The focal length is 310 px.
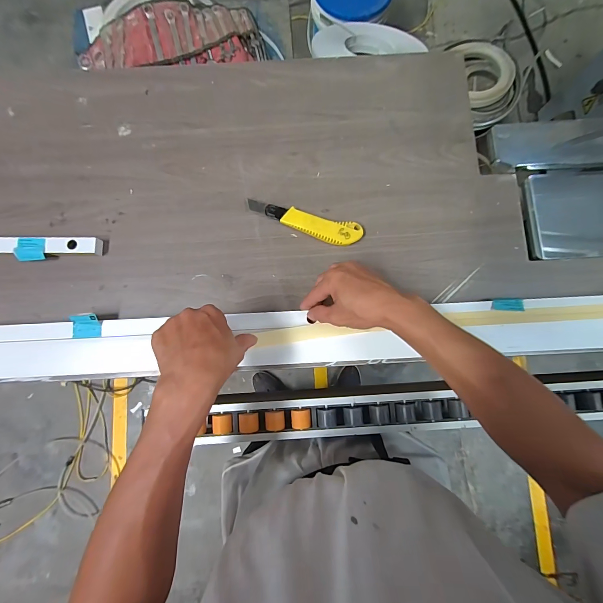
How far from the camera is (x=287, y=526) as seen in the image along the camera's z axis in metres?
0.284

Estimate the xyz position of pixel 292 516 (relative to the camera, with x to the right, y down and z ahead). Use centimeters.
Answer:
(-0.8, 20.5, 29.3)

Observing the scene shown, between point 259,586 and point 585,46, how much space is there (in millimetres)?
2313

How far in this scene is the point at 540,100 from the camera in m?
1.438

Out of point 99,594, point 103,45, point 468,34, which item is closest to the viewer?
point 99,594

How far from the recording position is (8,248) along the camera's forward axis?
45.1 centimetres

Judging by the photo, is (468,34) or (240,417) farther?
(468,34)

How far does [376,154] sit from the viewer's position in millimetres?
481

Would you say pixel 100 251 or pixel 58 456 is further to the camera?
pixel 58 456

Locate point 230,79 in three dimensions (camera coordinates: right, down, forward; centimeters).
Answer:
(-11.5, -35.8, 49.7)

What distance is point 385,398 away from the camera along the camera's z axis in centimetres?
45.2

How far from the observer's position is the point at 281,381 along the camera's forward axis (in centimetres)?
129.2

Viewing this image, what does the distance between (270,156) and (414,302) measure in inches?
12.83

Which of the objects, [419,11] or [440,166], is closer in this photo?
[440,166]

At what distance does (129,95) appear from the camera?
1.622ft

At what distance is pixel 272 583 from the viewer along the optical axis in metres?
0.235

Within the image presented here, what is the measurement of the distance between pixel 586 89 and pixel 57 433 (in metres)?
2.411

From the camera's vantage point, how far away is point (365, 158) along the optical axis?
480 mm

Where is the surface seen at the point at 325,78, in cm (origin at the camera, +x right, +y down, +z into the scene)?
(3.8, -35.7, 49.4)

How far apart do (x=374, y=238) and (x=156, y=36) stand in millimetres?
745

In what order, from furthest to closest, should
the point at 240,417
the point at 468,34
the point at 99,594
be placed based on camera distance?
the point at 468,34 → the point at 240,417 → the point at 99,594

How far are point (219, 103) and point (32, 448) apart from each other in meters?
1.581

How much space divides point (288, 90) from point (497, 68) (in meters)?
0.895
